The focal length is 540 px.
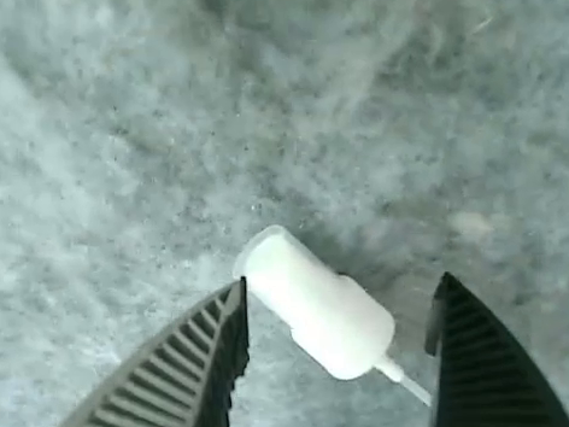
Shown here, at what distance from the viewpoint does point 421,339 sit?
156 mm

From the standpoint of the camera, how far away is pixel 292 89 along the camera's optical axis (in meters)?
0.122

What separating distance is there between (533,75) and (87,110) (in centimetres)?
9.9

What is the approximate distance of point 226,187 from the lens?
0.440 feet

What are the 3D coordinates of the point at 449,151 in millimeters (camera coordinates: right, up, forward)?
(39, 15, 128)

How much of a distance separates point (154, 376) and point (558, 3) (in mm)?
108

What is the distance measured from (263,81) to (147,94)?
1.02 inches

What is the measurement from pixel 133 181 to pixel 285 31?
0.051 metres

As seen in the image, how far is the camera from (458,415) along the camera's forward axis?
85mm

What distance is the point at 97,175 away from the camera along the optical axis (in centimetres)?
13.4

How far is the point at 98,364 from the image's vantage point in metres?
0.164

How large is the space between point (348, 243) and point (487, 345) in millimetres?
49

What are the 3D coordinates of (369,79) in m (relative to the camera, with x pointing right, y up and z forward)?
(0.019, 0.030, 0.120)

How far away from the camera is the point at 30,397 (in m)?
0.171

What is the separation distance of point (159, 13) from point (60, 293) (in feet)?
0.265

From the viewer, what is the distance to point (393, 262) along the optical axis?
0.143 m

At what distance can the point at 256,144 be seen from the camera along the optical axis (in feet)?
0.422

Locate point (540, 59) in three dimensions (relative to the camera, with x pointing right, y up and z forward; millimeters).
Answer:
(55, 33, 117)
